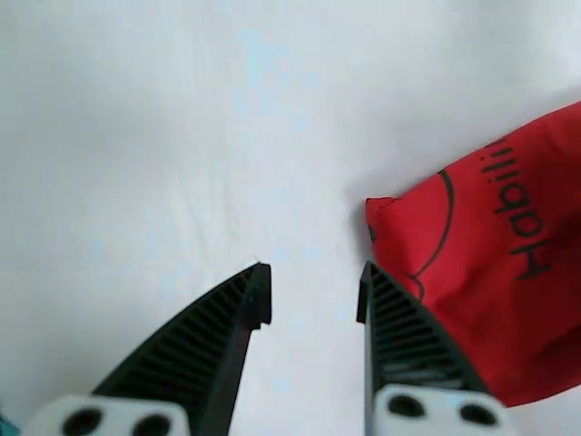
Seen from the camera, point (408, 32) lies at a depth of nine inches.
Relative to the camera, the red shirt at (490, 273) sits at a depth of nine inches.
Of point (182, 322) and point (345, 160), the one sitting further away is point (345, 160).
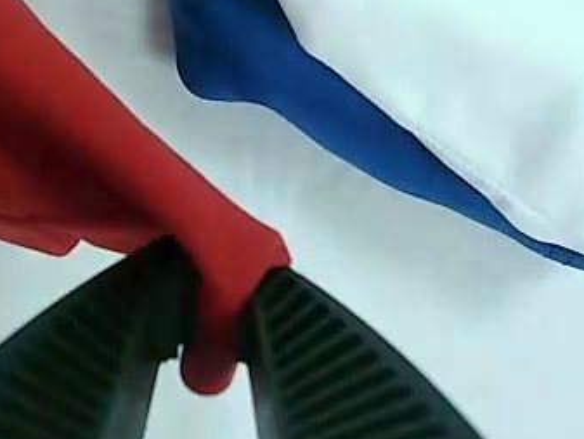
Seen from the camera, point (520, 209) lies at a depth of eight inches.
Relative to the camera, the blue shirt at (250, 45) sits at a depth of eight inches.
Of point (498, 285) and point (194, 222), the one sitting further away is point (498, 285).
